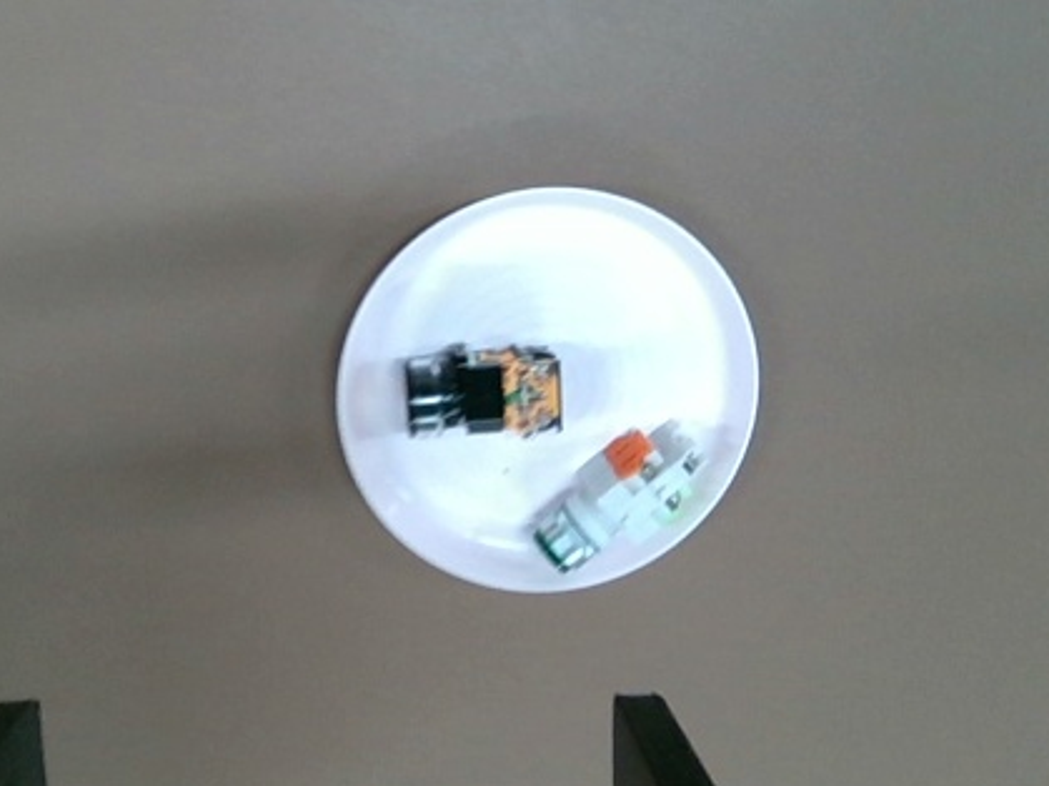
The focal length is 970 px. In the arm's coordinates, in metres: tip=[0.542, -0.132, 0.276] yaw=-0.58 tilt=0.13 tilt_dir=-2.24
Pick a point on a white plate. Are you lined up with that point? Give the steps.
White plate: pixel (637, 321)
Spot straight below the gripper: (366, 351)
Error right in the image ≈ 0.120 m
Error up in the image ≈ 0.010 m
Image right, in the arm's axes = (cos(yaw), sin(yaw)) = (cos(-0.58), sin(-0.58)) = (0.836, -0.548)
Image up, in the arm's axes = (-sin(yaw), cos(yaw)) = (0.548, 0.836)
Move = error right * image right + error up * image up = 0.120 * (0.836, -0.548) + 0.010 * (0.548, 0.836) = (0.106, -0.057) m
Target = tip + move = (0.542, -0.132) + (0.106, -0.057) = (0.648, -0.189) m
Length of the move = sqrt(0.106^2 + (-0.057)^2) = 0.120 m
Lined up (within 0.02 m)? 0.120 >= 0.02, so no
